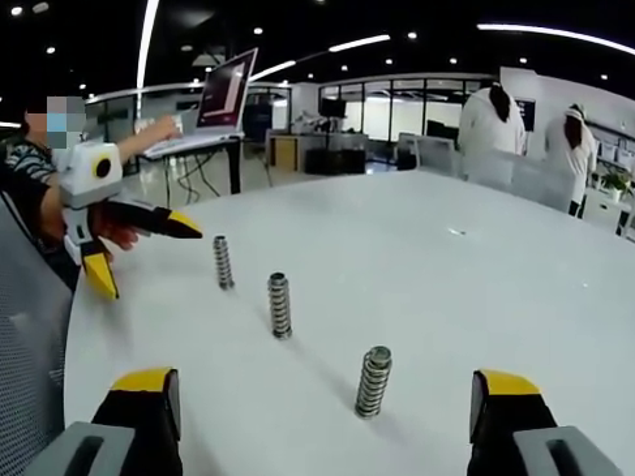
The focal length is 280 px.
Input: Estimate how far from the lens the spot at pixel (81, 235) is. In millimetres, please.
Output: 202 mm.
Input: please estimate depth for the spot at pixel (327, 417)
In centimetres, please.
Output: 15.1 cm.
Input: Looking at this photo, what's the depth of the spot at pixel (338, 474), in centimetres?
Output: 11.2 cm.
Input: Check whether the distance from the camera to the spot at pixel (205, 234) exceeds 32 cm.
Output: Yes.
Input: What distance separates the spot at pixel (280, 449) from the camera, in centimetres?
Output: 12.8 cm.
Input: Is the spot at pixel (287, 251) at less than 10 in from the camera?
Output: No.
